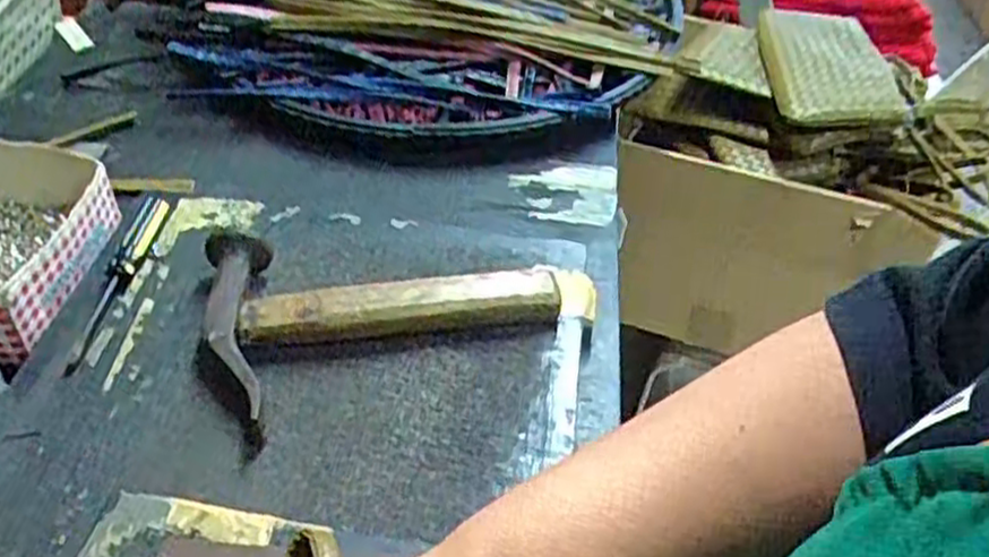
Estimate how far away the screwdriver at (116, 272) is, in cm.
50.3
